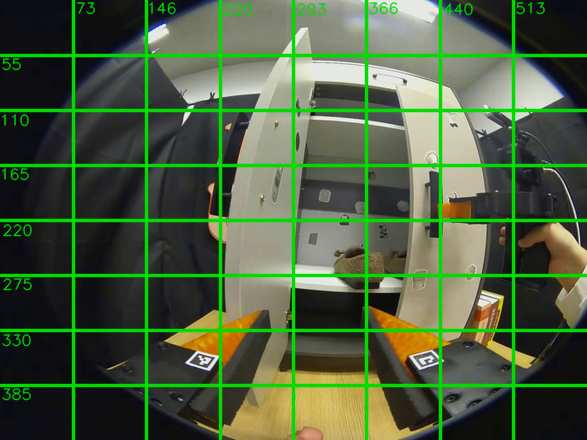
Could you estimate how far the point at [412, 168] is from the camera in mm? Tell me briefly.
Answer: The point at [412, 168] sits about 336 millimetres away.
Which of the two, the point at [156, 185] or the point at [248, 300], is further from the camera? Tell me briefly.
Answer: The point at [156, 185] is further.
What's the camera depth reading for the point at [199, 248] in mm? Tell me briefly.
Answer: I'd estimate 887 millimetres.
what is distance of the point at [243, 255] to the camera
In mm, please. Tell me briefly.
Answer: Approximately 150 millimetres.
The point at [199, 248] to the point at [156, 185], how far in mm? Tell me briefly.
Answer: approx 410 millimetres
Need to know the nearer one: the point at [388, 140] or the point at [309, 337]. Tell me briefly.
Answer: The point at [309, 337] is closest.
